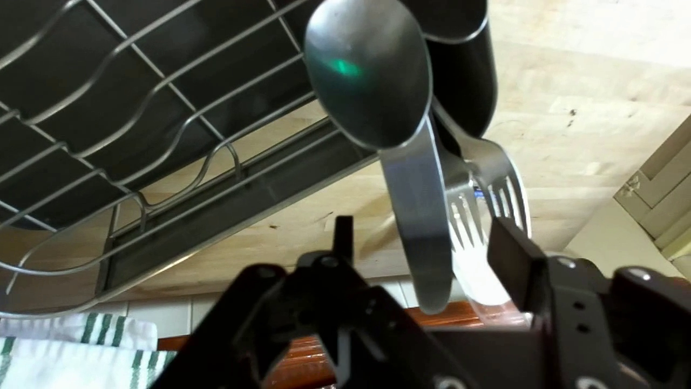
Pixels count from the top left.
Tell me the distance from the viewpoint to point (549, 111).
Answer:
438 mm
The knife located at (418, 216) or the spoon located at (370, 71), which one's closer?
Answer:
the spoon
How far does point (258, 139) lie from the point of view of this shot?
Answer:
316 mm
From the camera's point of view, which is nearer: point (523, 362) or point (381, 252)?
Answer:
point (523, 362)
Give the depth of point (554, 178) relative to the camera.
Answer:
531 mm
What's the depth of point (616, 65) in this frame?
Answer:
413 mm
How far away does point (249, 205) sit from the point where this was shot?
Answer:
277 mm
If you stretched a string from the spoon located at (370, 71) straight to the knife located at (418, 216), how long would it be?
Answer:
52 mm
